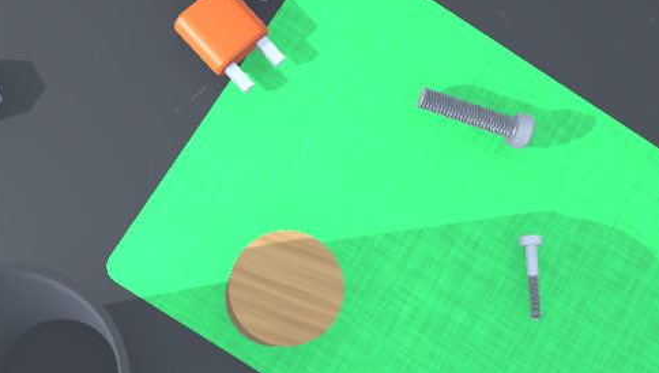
the bolt at [533, 271] depth estimate (millimetres):
394
the cylinder at [285, 289] depth value (millimetres):
318
the surface at [277, 44] camera distance (millimetres):
407
